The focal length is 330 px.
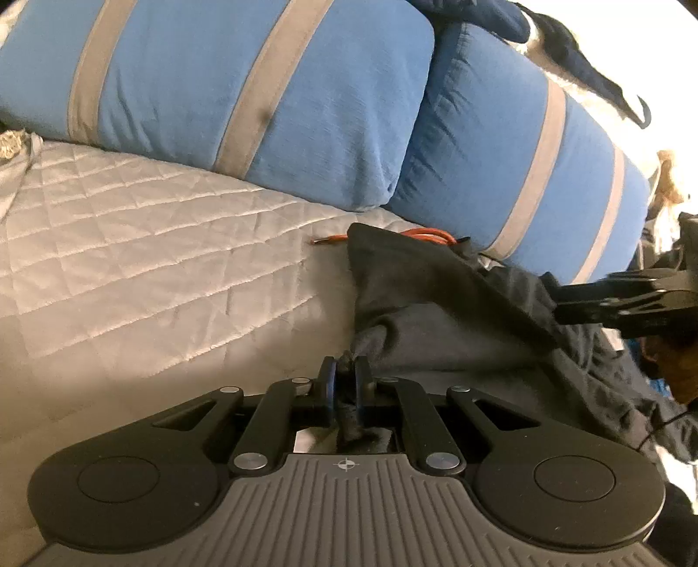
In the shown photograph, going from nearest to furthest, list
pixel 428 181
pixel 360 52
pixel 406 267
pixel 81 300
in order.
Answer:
pixel 81 300, pixel 406 267, pixel 360 52, pixel 428 181

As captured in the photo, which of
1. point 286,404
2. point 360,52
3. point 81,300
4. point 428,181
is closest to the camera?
point 286,404

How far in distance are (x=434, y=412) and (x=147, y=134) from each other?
1.113 ft

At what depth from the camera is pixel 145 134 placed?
0.821 feet

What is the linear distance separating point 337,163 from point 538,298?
269mm

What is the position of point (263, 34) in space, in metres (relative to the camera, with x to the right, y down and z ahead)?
(-0.078, -0.244, 0.227)

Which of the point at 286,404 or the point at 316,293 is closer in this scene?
the point at 286,404

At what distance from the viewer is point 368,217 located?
360 millimetres

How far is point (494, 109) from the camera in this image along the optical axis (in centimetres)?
31.9

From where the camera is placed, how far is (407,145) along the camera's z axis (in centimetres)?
35.1

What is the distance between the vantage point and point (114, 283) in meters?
0.17

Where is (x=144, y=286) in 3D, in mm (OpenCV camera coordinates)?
(-130, -3, 180)

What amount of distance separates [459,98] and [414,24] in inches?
4.36

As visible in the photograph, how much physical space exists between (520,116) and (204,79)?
0.37 m

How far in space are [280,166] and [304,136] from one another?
40 mm

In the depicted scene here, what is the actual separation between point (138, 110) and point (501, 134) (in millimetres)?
407

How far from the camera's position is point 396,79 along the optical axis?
0.963ft

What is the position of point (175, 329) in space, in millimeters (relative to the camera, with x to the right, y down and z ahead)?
(-99, 22, 169)

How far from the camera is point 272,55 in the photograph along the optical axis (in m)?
0.24

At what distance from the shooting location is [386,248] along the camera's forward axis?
0.23 metres

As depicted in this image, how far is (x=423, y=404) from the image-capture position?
0.278 ft

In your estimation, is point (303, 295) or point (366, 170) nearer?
point (303, 295)

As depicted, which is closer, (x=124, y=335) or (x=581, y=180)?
(x=124, y=335)
